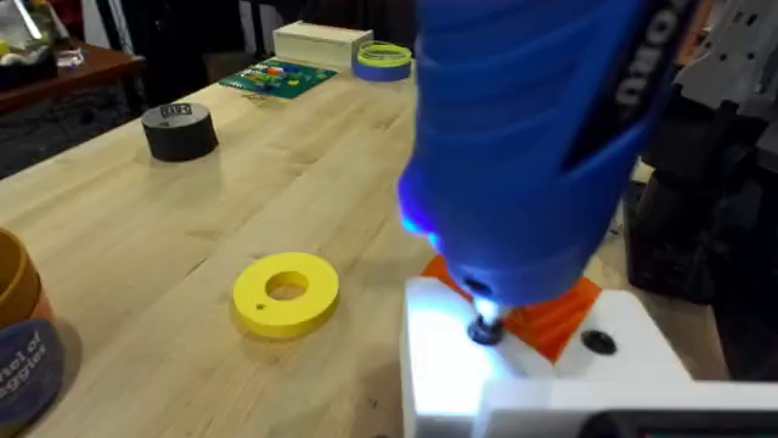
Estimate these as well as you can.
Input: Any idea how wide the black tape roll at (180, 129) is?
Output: Maybe 83 millimeters.
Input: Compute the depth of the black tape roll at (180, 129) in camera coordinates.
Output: Approximately 568 millimeters.
